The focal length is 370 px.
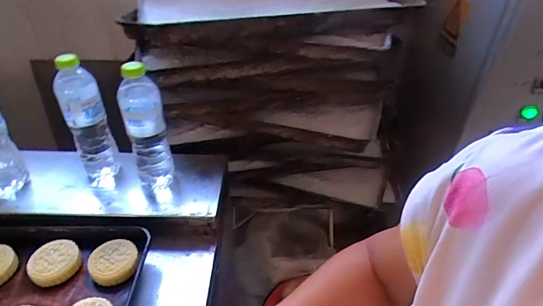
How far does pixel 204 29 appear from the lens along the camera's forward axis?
25.94 inches

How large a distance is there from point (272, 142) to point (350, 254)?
1.591 ft

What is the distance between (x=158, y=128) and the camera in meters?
0.588

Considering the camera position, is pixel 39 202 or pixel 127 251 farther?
pixel 39 202

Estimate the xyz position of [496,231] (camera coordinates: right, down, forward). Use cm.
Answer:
(12.8, 4.5, 21.0)

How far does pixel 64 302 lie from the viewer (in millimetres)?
525

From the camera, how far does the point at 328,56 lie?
0.743 metres

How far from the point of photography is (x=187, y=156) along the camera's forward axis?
0.738 m

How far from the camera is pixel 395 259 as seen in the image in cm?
39.7

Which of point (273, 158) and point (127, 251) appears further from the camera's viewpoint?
point (273, 158)

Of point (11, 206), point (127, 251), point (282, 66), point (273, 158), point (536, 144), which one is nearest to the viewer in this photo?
point (536, 144)

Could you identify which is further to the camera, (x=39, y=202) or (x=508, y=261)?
(x=39, y=202)

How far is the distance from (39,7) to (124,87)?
0.821 m

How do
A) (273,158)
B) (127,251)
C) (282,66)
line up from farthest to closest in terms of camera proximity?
1. (273,158)
2. (282,66)
3. (127,251)

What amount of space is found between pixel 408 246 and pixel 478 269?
0.231 ft

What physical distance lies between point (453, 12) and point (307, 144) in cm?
54.3

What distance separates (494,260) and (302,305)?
21.7 cm

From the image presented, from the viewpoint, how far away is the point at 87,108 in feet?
1.955

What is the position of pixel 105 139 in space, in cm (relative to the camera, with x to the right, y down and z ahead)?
(-30.3, -2.5, 67.1)

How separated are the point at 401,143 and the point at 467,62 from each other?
28.4 centimetres

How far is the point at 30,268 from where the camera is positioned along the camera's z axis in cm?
55.0

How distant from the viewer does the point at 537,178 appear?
0.639 ft

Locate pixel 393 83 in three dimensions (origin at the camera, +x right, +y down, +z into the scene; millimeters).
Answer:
(308, -174, 928)
